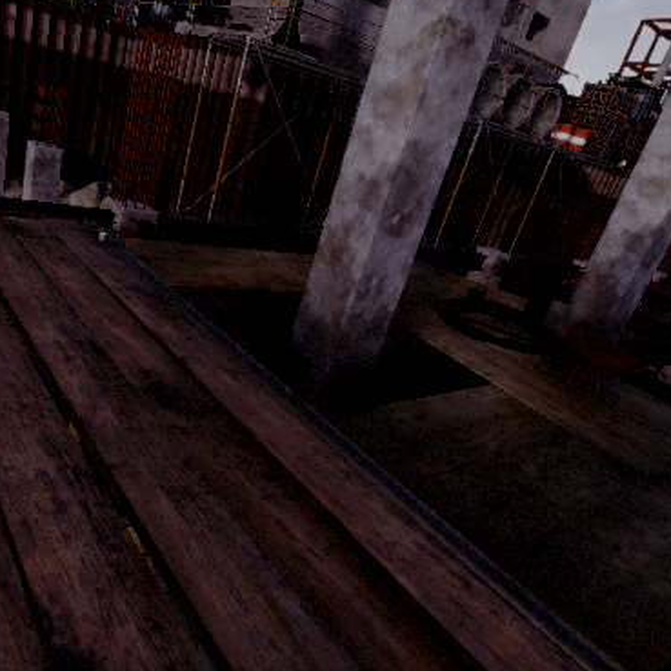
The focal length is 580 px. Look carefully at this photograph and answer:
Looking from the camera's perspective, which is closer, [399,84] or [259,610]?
[259,610]

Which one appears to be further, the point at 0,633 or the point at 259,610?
the point at 259,610

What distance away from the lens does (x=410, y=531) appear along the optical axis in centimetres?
115

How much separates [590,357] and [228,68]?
39.4 feet

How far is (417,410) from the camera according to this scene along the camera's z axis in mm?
5121

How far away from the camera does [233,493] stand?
1.11 m

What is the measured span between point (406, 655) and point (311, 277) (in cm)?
468

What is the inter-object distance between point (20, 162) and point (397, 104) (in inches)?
700

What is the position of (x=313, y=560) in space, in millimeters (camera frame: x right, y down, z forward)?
(-44, 398, 1017)

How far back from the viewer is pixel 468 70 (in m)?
4.80

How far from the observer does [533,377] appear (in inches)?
267

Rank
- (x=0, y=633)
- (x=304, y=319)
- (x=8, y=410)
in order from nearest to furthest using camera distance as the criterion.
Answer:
(x=0, y=633) → (x=8, y=410) → (x=304, y=319)

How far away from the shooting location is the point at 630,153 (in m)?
33.2

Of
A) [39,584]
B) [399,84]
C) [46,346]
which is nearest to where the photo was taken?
[39,584]

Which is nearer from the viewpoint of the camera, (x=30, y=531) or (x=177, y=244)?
(x=30, y=531)

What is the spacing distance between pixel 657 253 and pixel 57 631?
9248 mm

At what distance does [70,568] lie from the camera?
78cm

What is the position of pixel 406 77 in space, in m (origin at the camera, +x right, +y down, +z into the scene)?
(0.50, -1.96, 4.67)

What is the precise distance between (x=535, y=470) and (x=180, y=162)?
47.5 ft

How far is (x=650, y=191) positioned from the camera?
27.3 feet

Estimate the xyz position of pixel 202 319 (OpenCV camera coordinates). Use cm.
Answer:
(-47, -5, 197)

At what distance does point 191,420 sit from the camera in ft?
4.29

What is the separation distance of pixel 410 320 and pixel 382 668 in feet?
21.9
